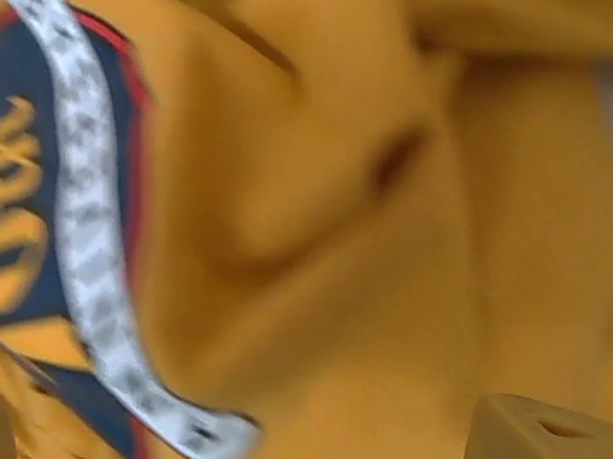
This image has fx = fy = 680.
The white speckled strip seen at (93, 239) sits 7 centimeters from the gripper's fingertips.
